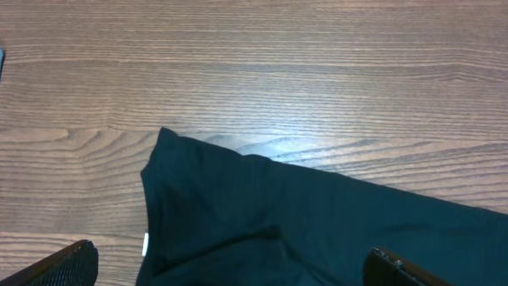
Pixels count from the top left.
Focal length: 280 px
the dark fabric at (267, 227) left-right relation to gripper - Right
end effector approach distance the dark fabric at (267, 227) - 18.8 centimetres
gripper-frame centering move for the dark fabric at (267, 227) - 4.0 centimetres right / 14.5 centimetres down
